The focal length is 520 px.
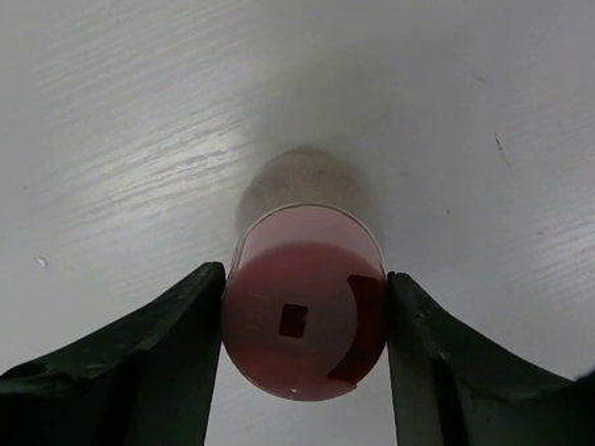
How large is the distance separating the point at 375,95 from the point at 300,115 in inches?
1.32

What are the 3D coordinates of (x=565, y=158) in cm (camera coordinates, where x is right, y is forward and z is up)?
(12.1, 22.7, 2.9)

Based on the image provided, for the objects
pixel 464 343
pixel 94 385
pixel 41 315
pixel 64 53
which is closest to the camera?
pixel 94 385

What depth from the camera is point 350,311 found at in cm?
13.0

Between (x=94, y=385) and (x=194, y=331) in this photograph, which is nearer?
(x=94, y=385)

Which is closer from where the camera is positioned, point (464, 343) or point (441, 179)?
point (464, 343)

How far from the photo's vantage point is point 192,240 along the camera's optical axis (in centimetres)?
24.0

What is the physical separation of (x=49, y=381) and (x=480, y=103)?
20.4cm

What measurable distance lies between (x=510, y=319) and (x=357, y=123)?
0.12m

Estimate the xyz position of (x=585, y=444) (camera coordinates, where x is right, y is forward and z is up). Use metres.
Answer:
(0.022, 0.039, -0.017)

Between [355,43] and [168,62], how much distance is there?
3.10 inches

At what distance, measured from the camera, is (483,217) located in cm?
23.5

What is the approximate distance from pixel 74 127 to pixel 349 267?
0.16m

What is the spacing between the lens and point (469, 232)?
237 millimetres

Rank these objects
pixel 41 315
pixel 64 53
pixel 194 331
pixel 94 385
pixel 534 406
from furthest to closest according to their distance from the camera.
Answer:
pixel 41 315
pixel 64 53
pixel 194 331
pixel 94 385
pixel 534 406

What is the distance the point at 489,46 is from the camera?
216mm

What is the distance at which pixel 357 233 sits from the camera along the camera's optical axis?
13.9 cm

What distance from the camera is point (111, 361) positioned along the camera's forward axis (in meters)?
0.08

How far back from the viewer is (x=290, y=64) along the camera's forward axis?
0.22m

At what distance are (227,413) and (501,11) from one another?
0.23 m

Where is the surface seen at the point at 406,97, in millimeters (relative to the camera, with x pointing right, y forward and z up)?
(47, 222, 54)

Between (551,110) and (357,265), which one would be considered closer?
(357,265)

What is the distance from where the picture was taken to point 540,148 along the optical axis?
0.742 feet
